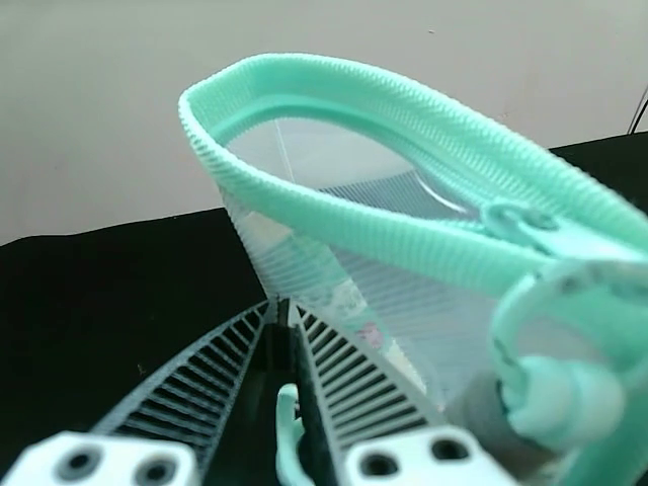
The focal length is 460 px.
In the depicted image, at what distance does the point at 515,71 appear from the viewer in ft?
1.68

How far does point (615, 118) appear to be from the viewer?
0.64 meters

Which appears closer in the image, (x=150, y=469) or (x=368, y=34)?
(x=150, y=469)

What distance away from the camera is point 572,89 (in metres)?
0.56

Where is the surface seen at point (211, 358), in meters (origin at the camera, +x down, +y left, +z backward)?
(0.028, 0.023, -0.106)

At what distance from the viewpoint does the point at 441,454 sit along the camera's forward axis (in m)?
0.08

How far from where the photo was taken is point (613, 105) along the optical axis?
0.61 metres

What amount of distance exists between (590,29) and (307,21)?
33.9cm

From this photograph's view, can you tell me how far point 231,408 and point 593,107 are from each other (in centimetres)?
66.7

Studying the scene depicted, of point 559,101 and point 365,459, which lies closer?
point 365,459

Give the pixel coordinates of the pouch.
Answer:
(405, 303)

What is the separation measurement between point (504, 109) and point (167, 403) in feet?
1.81

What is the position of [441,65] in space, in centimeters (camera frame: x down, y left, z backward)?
(-17.6, -13.2, -47.4)

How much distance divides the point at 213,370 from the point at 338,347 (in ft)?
0.10

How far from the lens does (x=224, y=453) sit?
8.7 cm

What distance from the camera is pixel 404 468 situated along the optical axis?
0.234 ft

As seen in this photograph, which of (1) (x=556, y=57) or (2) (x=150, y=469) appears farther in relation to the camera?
(1) (x=556, y=57)

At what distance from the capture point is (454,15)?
1.462 feet
